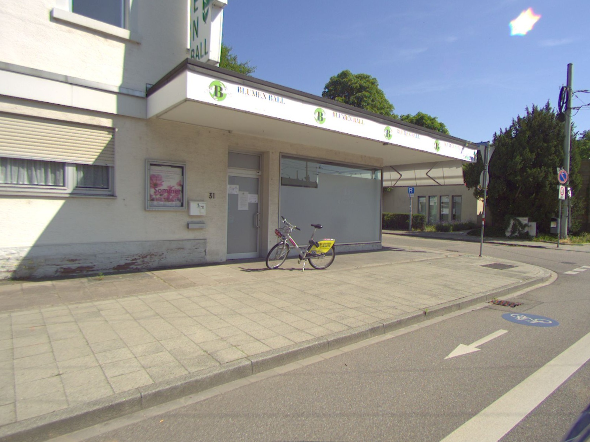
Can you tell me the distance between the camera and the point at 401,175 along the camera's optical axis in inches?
541

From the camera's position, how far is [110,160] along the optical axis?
731 centimetres

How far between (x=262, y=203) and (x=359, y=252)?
3606 mm

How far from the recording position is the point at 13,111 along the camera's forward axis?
6.37m

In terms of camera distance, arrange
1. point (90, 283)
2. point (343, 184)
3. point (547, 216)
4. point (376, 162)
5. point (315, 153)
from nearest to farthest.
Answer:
point (90, 283)
point (315, 153)
point (343, 184)
point (376, 162)
point (547, 216)

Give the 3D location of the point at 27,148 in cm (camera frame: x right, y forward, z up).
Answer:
(-461, 654, 121)

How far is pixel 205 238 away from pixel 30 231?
335cm

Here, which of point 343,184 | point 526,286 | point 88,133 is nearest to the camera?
point 88,133

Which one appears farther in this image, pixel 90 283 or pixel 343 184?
pixel 343 184

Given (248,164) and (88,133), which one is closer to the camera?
(88,133)

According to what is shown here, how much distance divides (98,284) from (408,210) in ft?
86.4

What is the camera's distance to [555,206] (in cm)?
1769

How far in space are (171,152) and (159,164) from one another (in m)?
0.40

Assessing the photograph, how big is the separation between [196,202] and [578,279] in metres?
9.04

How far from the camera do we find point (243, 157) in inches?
369

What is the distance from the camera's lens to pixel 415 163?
13104 mm

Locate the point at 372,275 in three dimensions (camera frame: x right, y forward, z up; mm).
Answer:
(1697, 7925, -1138)

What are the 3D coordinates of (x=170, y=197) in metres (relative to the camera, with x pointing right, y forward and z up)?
(-2.67, 8.03, 0.48)

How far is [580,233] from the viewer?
19890 millimetres

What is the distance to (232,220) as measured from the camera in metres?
9.27

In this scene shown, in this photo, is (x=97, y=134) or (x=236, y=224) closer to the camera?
(x=97, y=134)

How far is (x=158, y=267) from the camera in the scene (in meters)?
7.74

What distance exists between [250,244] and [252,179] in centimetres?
157
